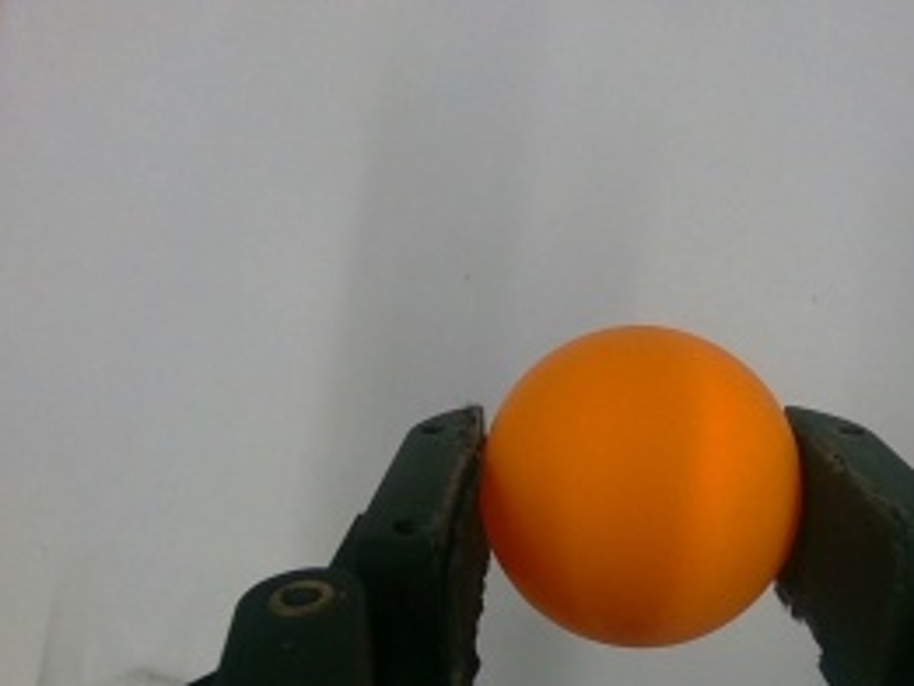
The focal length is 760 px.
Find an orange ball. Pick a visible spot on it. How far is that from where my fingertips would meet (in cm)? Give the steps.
Where the fingertips would meet: pixel (632, 470), depth ≈ 11.4 cm
Orange ball: pixel (642, 460), depth ≈ 7.3 cm
Ahead = object depth - fingertip depth = 7.3 - 11.4 = -4.1 cm
Right of the fingertips ≈ -0.2 cm
Down from the fingertips ≈ -0.4 cm
Distance = √(ahead² + right² + down²) = √((-4.1)² + (-0.2)² + (-0.4)²) = 4.1 cm
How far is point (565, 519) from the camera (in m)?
0.074
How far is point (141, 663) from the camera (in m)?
0.307
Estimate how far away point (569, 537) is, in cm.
7.4
